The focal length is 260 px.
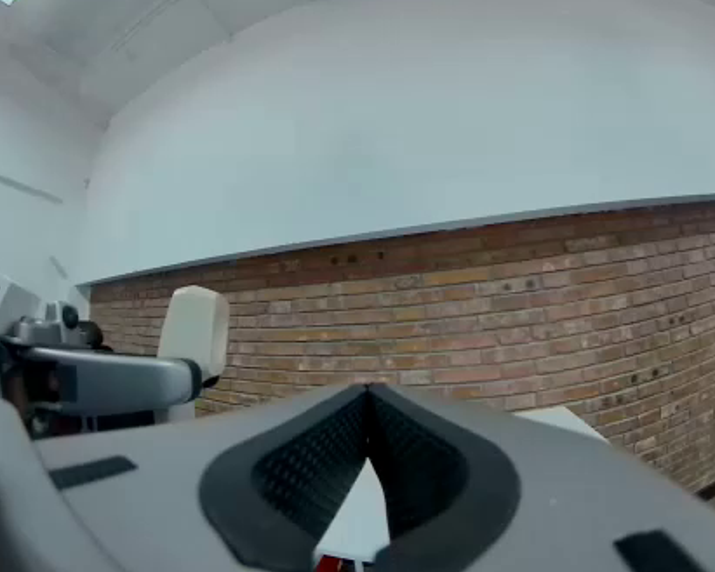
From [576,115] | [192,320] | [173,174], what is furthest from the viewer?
[173,174]

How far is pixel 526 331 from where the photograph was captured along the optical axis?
0.807 meters

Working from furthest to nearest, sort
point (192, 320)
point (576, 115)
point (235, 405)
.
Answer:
point (235, 405) > point (576, 115) > point (192, 320)

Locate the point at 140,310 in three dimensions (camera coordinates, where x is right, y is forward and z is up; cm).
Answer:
(-140.7, 145.6, -18.3)

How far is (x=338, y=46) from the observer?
102.6 cm

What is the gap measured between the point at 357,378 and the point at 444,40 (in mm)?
1500

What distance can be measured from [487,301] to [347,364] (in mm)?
567

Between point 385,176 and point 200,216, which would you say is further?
point 200,216

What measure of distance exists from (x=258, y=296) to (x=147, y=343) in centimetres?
94.5

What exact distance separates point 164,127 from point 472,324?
86.38 inches

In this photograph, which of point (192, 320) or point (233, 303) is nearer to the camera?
point (192, 320)

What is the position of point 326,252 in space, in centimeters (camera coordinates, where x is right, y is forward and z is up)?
(-13.0, 107.1, 13.5)

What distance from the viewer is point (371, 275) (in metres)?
1.002

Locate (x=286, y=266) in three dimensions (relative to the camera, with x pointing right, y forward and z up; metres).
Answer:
(-0.310, 1.125, 0.081)

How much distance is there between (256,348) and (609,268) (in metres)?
1.457

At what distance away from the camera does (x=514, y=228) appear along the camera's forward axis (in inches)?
33.38

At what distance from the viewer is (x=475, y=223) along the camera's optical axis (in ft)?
2.666

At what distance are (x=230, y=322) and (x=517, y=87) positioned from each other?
1596 millimetres

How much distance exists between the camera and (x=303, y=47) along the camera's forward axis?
3.606 feet

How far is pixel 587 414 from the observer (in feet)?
2.298

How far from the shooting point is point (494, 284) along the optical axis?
856 millimetres

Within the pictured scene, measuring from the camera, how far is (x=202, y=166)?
1197 millimetres
